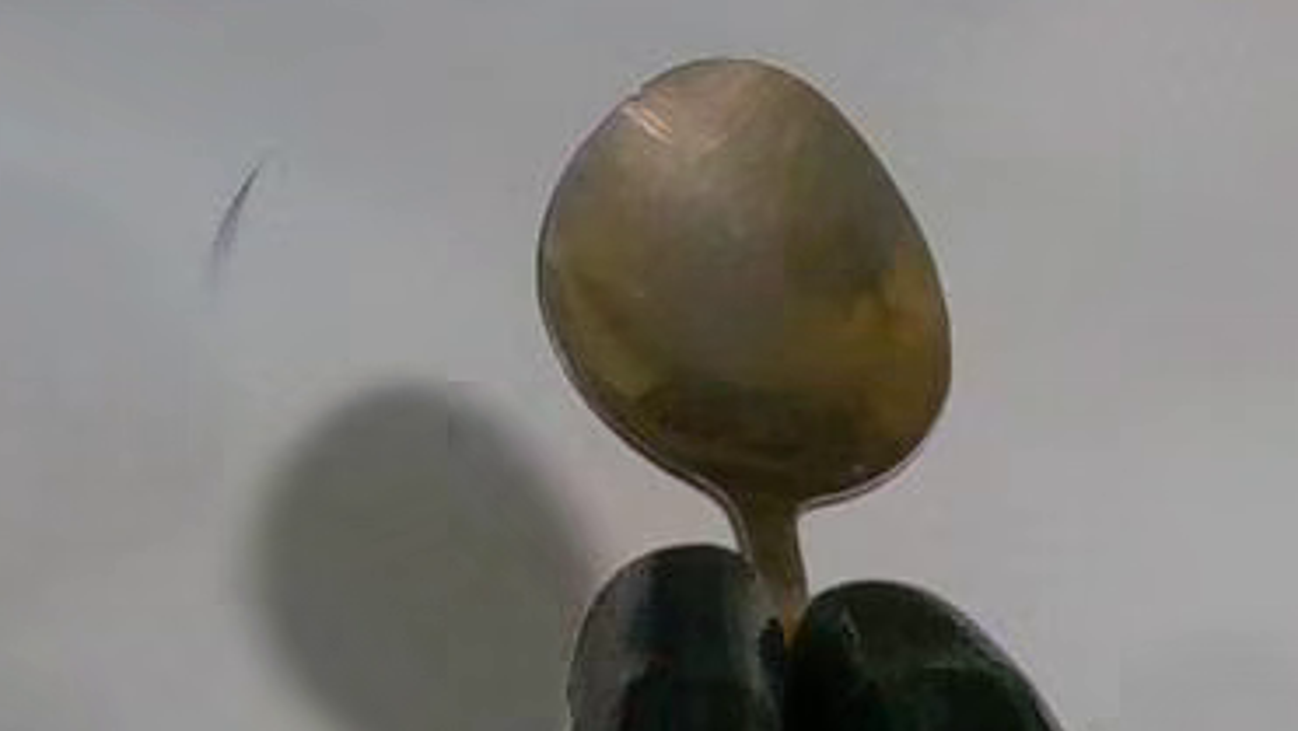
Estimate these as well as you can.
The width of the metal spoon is 4 cm.
